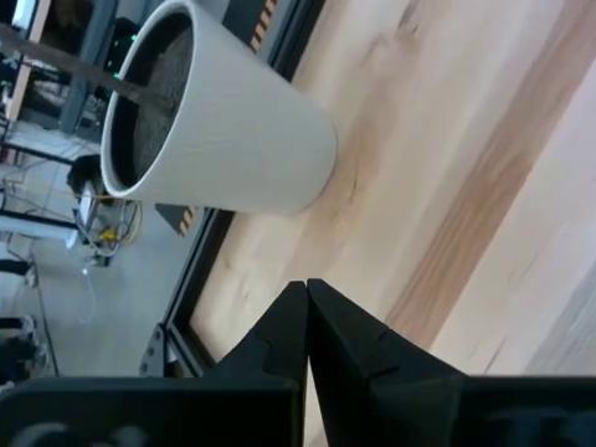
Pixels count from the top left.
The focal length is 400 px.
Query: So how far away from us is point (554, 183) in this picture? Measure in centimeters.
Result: 20.6cm.
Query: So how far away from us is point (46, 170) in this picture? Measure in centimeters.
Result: 314.3cm.
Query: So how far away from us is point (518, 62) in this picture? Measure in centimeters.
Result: 23.1cm.
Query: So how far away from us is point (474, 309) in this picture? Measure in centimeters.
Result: 22.0cm.
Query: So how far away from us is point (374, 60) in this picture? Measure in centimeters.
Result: 30.4cm.
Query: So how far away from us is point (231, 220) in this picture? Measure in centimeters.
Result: 39.1cm.
